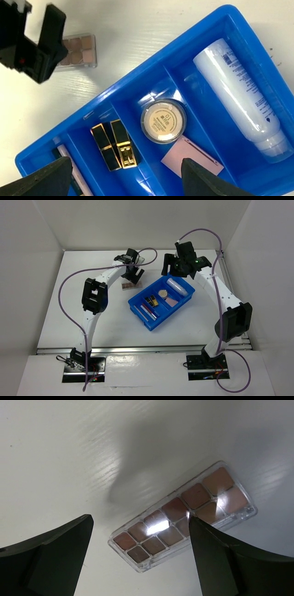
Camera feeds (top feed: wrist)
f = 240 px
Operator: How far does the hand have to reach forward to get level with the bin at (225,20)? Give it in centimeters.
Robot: 16.4 cm or so.
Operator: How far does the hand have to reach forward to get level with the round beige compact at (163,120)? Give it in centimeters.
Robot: 13.8 cm or so.
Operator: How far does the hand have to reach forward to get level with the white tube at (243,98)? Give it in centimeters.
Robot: 12.4 cm or so.
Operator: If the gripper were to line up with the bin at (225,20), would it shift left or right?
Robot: Pretty sure it's right.
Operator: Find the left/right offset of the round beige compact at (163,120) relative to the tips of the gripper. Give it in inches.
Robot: Estimate: 1.7 in right.
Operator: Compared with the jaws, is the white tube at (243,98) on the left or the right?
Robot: Right, as far as I can tell.
